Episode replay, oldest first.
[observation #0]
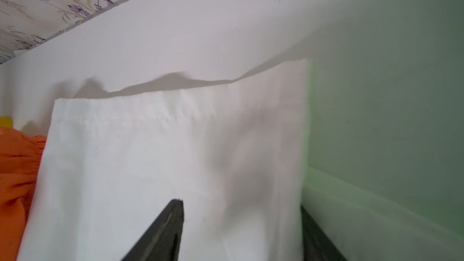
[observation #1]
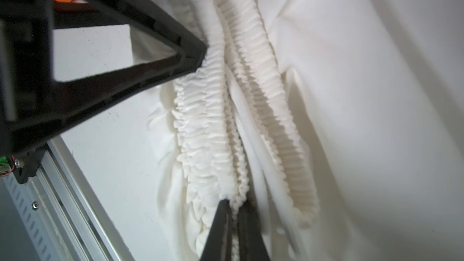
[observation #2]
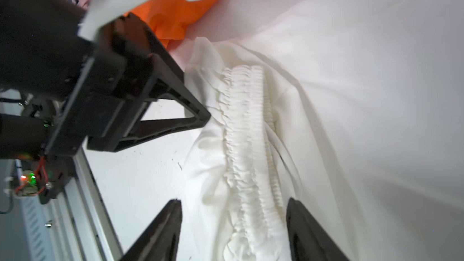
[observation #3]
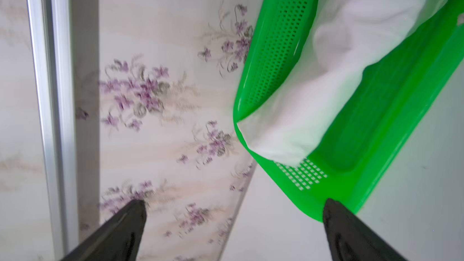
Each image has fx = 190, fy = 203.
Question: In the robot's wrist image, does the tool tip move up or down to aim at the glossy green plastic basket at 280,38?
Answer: up

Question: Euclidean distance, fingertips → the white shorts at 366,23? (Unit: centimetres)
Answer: roughly 23.3cm

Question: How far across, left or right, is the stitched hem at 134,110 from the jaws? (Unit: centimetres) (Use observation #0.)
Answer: left 8.0cm

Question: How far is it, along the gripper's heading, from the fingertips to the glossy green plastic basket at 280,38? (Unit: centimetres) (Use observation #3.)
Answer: roughly 30.0cm

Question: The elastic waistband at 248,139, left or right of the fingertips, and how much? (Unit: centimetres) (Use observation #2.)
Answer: right 1.4cm

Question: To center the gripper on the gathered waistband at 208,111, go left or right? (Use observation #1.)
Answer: left

